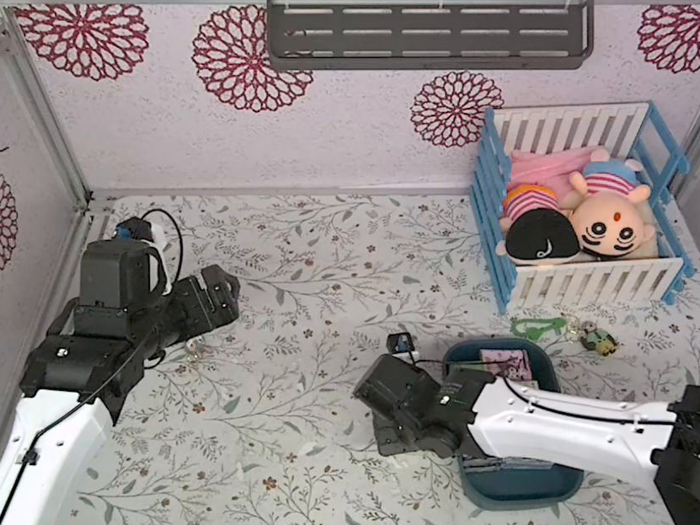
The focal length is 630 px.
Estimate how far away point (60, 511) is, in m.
0.467
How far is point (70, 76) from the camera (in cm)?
107.4
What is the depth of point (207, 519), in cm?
85.0
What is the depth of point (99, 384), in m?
0.507
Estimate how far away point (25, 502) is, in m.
0.443
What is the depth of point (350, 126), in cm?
117.7
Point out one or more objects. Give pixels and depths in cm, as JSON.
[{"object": "blue white toy crib", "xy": [638, 131], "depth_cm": 112.6}, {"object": "sloth figure keychain", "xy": [601, 341], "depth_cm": 100.9}, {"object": "peach face plush doll", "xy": [606, 200], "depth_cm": 104.2}, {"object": "black-haired plush doll", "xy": [539, 232], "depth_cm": 101.6}, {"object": "pink plush doll", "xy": [542, 177], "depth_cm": 113.9}]
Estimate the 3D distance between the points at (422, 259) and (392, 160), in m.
0.227
